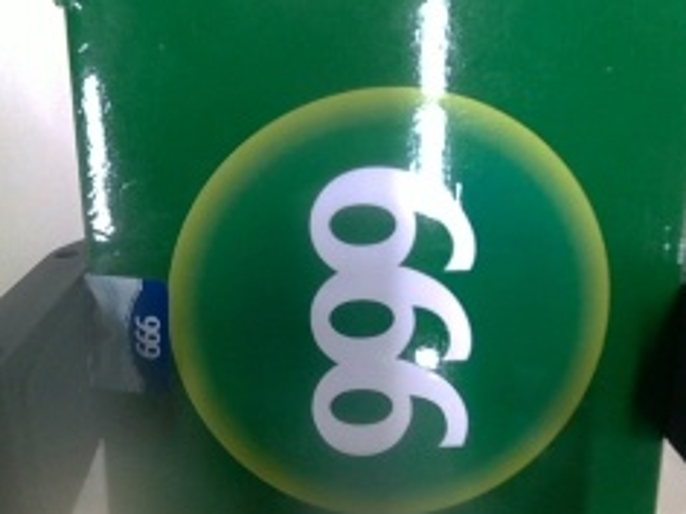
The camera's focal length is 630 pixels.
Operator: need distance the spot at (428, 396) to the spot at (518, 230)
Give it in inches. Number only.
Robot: 0.9
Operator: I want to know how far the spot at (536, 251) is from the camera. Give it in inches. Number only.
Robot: 3.0
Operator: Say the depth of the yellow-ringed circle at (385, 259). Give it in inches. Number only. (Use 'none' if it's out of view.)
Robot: 3.0
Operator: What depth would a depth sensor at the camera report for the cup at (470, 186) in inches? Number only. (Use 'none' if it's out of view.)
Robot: none
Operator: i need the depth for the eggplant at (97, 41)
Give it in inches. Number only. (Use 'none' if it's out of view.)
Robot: none
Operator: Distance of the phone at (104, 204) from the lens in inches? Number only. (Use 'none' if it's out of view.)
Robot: none
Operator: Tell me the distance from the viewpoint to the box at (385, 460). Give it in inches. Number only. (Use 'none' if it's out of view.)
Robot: 3.3
